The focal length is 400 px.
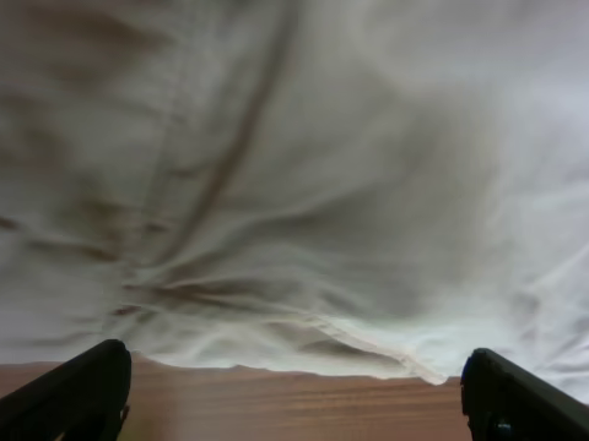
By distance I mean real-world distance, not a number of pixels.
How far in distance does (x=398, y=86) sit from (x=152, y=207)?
8.3 centimetres

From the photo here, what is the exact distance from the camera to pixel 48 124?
10.6cm

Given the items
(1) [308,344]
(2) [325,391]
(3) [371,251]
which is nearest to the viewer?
(3) [371,251]

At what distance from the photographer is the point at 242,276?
0.488 feet

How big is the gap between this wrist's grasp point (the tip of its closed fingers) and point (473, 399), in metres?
0.042

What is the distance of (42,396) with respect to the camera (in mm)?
65

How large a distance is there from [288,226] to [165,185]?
43mm

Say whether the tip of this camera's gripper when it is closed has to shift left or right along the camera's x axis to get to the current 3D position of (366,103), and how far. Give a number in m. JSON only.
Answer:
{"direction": "right", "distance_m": 0.021}

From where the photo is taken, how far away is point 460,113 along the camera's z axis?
122 mm

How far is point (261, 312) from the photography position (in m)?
0.163

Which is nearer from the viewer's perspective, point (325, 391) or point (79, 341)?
point (79, 341)

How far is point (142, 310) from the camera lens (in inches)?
5.96

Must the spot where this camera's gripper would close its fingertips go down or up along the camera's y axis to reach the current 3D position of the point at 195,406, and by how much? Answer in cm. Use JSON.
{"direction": "down", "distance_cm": 5.7}

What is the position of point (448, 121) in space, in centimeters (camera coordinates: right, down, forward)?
(4.8, -3.1, 12.3)

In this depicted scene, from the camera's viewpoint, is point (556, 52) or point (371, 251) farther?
point (371, 251)

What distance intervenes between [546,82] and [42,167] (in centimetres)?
15.1

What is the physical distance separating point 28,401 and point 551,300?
209 mm

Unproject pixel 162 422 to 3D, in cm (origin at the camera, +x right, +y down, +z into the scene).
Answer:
(-6.6, 10.1, 19.9)

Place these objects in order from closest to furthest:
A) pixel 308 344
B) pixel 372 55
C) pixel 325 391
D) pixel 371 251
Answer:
pixel 372 55 → pixel 371 251 → pixel 308 344 → pixel 325 391

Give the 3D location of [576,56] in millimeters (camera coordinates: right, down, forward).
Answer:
(84, -49, 117)

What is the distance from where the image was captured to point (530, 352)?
0.215 m

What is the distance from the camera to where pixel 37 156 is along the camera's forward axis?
0.110 metres

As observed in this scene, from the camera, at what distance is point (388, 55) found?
10.9 cm

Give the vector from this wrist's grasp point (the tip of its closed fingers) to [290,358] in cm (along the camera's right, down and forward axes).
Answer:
(-0.2, 3.0, 8.9)

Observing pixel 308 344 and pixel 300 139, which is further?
pixel 308 344

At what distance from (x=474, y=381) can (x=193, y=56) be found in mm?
104

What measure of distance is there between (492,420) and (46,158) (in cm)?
12.9
